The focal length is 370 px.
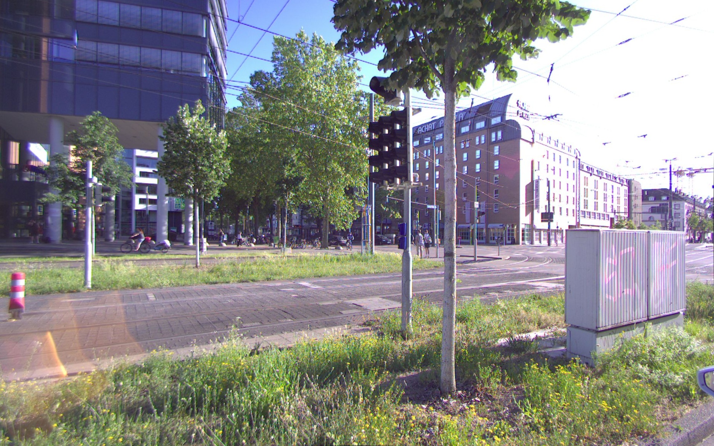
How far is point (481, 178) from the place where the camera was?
247ft

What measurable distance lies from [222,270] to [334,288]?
5031 millimetres

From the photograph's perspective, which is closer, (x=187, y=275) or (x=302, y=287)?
(x=302, y=287)

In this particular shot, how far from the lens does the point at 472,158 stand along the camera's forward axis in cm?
7712

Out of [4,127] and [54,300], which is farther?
[4,127]

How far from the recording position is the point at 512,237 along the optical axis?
70.7m

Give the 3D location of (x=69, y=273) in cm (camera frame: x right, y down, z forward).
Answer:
(-880, 139, 1111)

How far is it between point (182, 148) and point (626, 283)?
14.3 m

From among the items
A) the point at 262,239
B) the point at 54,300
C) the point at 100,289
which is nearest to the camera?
the point at 54,300

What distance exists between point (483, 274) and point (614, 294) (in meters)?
10.0

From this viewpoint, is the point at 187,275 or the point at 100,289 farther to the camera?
the point at 187,275

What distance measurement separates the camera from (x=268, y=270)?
1418cm

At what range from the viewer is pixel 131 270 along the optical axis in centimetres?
1211

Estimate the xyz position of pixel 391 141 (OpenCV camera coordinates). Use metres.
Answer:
(0.48, -1.24, 5.62)

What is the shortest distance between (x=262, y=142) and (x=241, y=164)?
10740mm

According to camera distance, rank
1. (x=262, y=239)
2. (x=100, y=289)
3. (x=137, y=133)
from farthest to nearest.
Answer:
(x=262, y=239)
(x=137, y=133)
(x=100, y=289)

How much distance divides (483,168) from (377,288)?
7026 cm

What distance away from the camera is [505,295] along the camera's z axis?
9049 mm

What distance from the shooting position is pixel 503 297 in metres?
8.98

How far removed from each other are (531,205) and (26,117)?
74.4 meters

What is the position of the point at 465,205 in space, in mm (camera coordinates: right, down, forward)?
(21126, -3863, 73042)

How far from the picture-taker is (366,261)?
1852 centimetres

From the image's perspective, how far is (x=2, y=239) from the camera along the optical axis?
86.2ft
